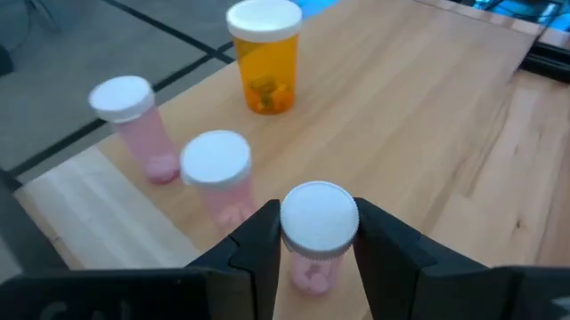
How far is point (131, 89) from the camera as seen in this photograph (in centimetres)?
13.7

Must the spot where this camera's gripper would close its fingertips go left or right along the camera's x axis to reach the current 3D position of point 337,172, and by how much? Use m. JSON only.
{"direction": "right", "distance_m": 0.021}

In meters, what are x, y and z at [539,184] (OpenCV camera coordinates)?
(0.307, 0.027, 0.349)

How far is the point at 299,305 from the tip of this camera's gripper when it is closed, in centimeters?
5.5

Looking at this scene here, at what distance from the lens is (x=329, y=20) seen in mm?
304

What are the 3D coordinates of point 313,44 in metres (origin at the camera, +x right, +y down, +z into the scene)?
(0.025, -0.113, 0.275)

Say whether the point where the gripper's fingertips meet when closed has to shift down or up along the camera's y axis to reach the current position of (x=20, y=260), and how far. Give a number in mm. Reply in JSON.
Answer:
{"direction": "down", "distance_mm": 21}

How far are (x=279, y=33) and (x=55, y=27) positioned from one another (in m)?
3.00

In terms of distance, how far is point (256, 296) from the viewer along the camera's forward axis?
0.06 meters

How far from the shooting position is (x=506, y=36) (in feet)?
0.93

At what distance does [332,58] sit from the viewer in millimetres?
261

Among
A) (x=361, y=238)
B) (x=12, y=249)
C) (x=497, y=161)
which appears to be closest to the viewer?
(x=361, y=238)

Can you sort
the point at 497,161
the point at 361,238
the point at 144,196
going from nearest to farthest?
the point at 361,238, the point at 144,196, the point at 497,161

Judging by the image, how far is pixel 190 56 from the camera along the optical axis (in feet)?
6.73

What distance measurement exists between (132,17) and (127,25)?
138 millimetres

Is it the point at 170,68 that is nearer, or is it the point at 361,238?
the point at 361,238

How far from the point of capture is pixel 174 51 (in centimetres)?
209.5

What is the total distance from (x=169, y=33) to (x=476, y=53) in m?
2.46

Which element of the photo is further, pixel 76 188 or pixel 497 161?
pixel 497 161

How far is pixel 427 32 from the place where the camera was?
28.9cm

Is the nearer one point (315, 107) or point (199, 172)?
point (199, 172)

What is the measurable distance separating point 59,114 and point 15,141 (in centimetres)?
25.9

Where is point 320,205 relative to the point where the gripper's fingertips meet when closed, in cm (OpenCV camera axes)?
(0.1, -0.5, -1.3)

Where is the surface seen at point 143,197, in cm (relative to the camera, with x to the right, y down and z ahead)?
(-8.6, 2.1, 17.1)

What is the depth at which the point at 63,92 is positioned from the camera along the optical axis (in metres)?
1.84

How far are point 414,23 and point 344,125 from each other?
176 millimetres

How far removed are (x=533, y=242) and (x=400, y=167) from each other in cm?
24.0
